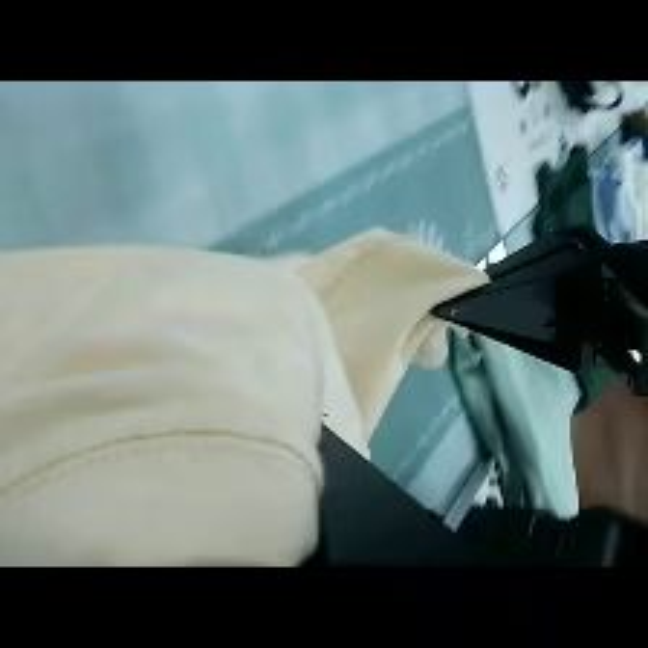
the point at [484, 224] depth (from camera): 74.4 cm.
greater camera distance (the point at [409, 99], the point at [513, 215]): The point at [513, 215].
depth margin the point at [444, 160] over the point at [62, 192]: 30.8 cm.
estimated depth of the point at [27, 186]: 36.2 cm.
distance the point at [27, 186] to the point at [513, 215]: 58.1 cm.
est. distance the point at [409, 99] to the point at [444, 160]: 7.9 cm.
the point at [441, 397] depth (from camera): 67.2 cm.
